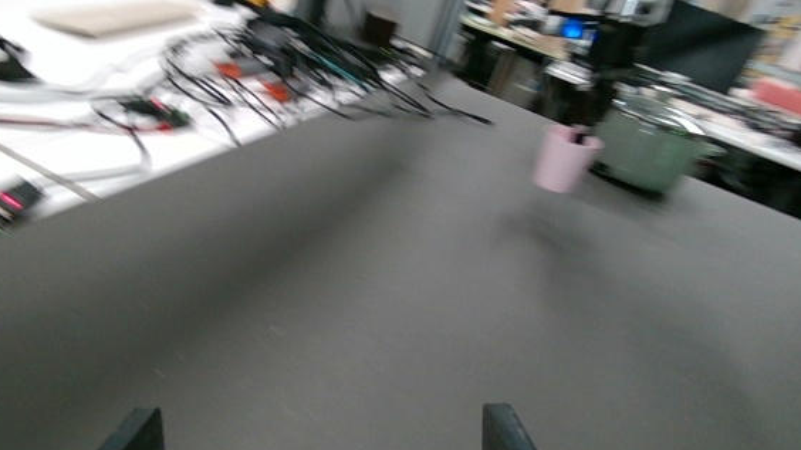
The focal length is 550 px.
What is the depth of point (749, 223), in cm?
116.2
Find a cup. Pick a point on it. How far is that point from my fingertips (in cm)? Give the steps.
Where the fingertips would meet: at (325, 441), depth ≈ 16.4 cm
Cup: at (563, 158), depth ≈ 93.4 cm
Ahead = object depth - fingertip depth = 93.4 - 16.4 = 77.0 cm
Right of the fingertips ≈ 35.6 cm
Down from the fingertips ≈ -19.0 cm
Distance = √(ahead² + right² + down²) = √(77.0² + 35.6² + (-19.0)²) = 86.9 cm
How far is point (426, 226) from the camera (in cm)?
72.4
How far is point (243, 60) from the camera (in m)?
1.053
